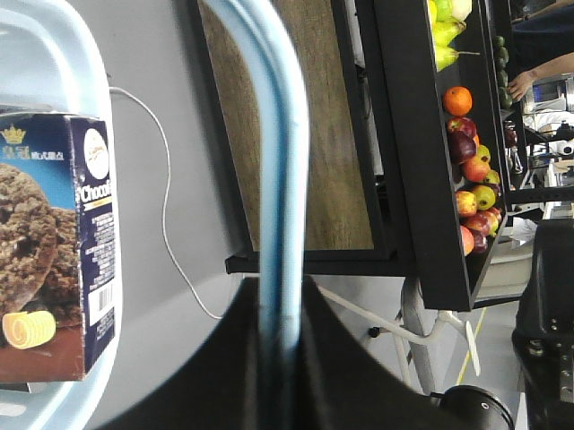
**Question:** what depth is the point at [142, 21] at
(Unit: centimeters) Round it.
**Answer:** 127 cm

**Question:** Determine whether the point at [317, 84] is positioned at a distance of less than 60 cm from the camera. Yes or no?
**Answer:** No

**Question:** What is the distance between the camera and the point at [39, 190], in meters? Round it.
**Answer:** 0.21 m

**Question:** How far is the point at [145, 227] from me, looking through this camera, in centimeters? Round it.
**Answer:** 124 cm

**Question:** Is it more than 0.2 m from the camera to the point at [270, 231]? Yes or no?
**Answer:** No

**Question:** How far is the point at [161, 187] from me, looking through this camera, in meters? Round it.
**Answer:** 1.29 m

